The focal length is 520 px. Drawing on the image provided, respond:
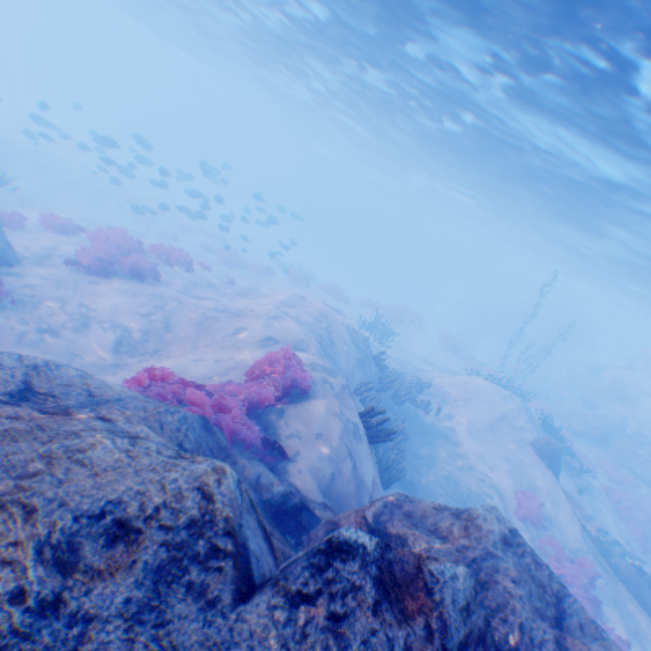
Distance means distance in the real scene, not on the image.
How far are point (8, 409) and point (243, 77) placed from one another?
51.8m

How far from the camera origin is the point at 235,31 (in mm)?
34885

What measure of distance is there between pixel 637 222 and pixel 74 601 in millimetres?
27494

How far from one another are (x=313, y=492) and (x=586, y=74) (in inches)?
537

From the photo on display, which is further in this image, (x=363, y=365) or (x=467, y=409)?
(x=467, y=409)

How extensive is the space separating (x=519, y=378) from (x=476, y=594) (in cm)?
3749

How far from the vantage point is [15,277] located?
1390cm

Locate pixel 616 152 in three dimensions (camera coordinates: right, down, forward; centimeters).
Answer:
(1017, -593, 1827)

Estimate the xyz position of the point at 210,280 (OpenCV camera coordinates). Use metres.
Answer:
(-4.43, -1.61, 21.17)

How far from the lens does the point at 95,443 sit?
4.83 meters

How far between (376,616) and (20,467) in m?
3.14

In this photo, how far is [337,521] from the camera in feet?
22.2

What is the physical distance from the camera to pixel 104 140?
83.2 ft

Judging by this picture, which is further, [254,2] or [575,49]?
[254,2]

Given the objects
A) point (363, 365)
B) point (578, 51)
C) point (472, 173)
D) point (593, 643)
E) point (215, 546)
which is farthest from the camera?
point (472, 173)

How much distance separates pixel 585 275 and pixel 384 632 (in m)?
53.0

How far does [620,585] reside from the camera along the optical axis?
1618 cm

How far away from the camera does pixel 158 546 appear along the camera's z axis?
3.72m

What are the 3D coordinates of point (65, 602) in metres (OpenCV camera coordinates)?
(-1.66, 1.80, 3.29)

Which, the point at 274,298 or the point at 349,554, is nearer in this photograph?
the point at 349,554

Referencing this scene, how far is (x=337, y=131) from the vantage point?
5043cm

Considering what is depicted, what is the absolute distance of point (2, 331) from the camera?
450 inches

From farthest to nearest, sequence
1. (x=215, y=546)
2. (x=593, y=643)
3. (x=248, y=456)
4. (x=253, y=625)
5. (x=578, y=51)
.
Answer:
1. (x=578, y=51)
2. (x=248, y=456)
3. (x=593, y=643)
4. (x=215, y=546)
5. (x=253, y=625)
